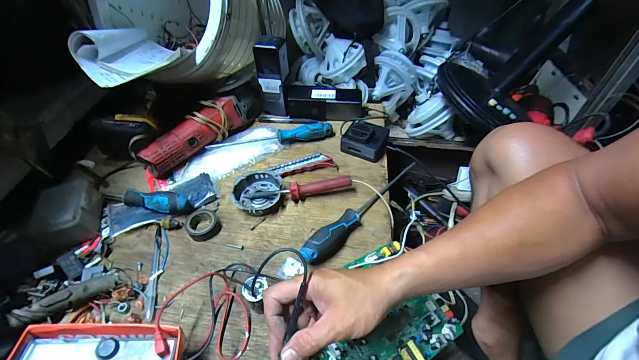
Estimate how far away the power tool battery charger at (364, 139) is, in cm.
60.4
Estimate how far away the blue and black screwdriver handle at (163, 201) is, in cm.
51.1
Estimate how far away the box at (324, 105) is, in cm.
67.2
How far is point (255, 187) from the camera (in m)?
0.51
